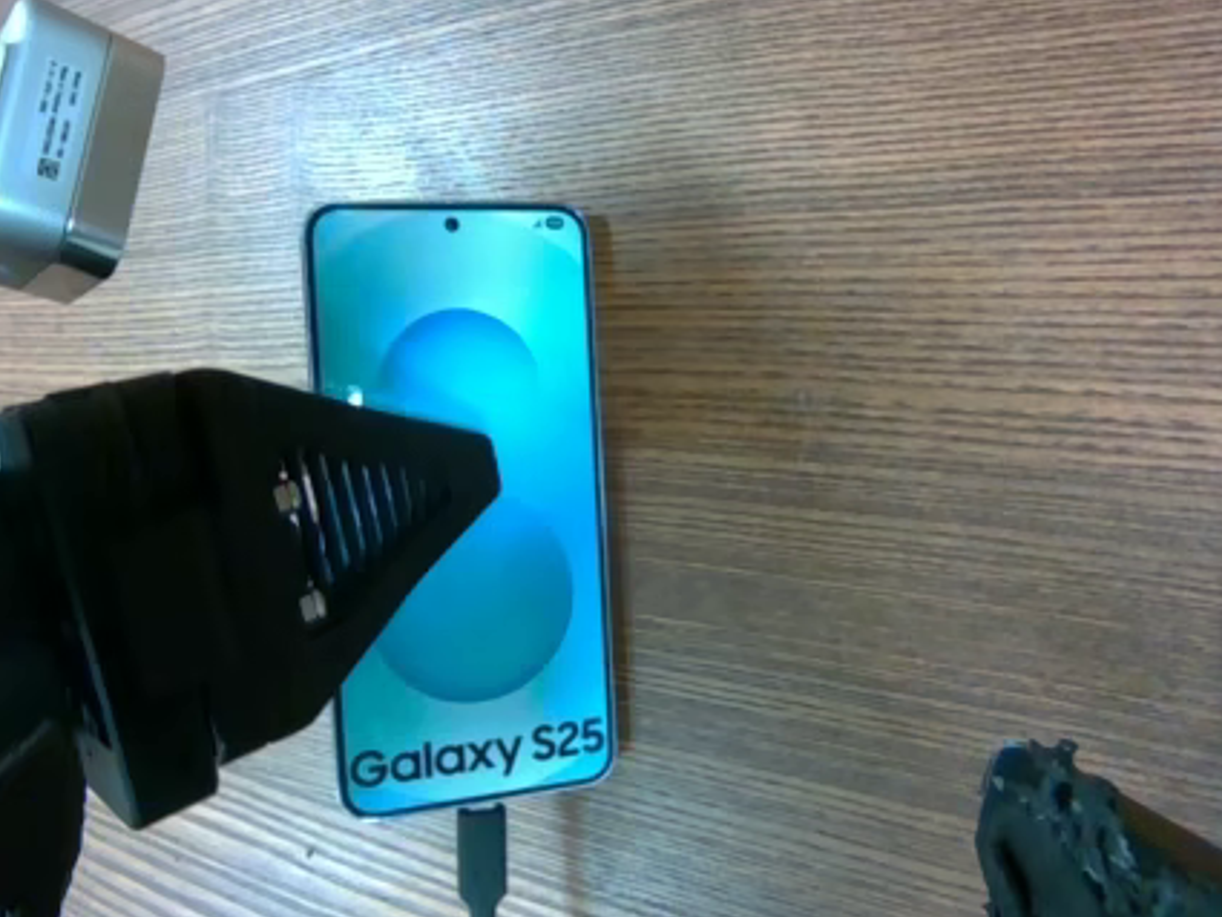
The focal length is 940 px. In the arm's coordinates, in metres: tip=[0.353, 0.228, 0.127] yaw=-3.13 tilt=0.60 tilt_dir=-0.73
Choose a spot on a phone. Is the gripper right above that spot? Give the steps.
Phone: at (449, 286)
Going straight down, the gripper lands at: (800, 575)
Error right in the image ≈ -0.074 m
Error up in the image ≈ 0.066 m
Image right, in the arm's axes = (cos(yaw), sin(yaw)) = (cos(-3.13), sin(-3.13)) = (-1.000, -0.012)
Image up, in the arm's axes = (-sin(yaw), cos(yaw)) = (0.012, -1.000)
Move = error right * image right + error up * image up = -0.074 * (-1.000, -0.012) + 0.066 * (0.012, -1.000) = (0.075, -0.065) m
Target = tip + move = (0.353, 0.228) + (0.075, -0.065) = (0.428, 0.163) m
Length of the move = sqrt(0.075^2 + (-0.065)^2) = 0.099 m
Lined up (within 0.02 m)? 0.099 >= 0.02, so no
